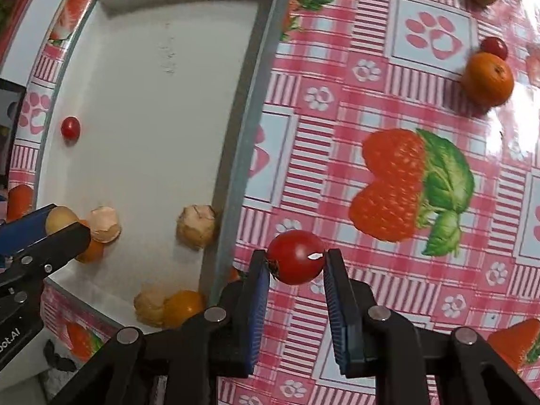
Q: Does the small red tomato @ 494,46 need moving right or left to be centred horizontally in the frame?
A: left
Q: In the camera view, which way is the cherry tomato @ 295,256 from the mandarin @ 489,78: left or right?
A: left
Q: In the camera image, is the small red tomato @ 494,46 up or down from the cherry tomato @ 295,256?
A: up
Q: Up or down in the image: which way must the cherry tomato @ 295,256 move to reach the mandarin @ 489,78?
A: up
